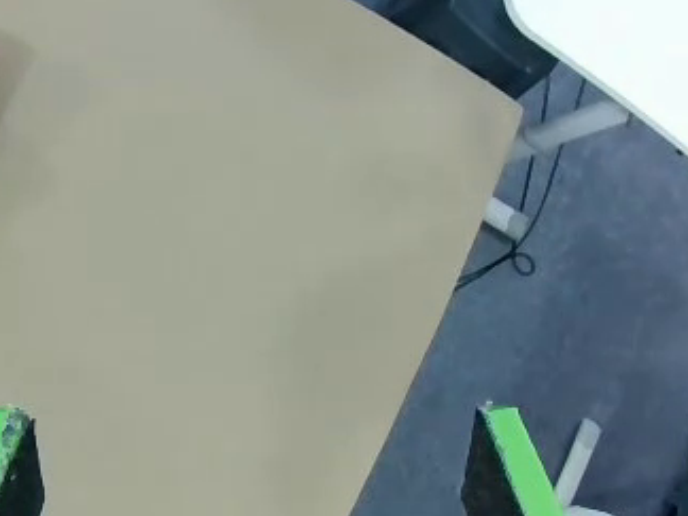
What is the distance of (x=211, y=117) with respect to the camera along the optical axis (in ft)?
2.22

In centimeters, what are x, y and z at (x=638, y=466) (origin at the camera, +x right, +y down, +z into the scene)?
(80.4, 55.5, 192.7)

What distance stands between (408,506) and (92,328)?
1258 mm

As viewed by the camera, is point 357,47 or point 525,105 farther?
point 525,105

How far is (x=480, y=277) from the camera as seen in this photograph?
5.899 ft

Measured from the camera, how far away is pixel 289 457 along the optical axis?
2.240 feet

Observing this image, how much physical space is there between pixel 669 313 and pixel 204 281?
166.2cm

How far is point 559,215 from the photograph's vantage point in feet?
6.14

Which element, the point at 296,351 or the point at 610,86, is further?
the point at 610,86

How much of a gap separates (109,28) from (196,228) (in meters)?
0.20

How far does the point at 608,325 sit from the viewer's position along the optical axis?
190.8 cm

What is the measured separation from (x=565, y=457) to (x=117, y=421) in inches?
58.14

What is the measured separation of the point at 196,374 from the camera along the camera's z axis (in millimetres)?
659

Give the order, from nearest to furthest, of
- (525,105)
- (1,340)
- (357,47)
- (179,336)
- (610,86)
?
(1,340) → (179,336) → (357,47) → (610,86) → (525,105)

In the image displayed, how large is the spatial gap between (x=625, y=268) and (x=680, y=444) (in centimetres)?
53.3

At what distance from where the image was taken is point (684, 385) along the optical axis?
6.516 ft

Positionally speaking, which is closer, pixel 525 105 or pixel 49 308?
pixel 49 308

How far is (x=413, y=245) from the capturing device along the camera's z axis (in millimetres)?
733

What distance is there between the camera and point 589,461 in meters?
1.88

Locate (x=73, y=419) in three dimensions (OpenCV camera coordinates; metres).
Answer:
(-0.229, 0.141, 0.622)

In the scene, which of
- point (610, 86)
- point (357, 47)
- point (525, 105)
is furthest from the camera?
point (525, 105)

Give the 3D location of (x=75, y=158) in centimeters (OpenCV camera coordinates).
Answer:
(-23.2, -8.7, 63.4)

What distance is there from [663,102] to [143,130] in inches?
23.95
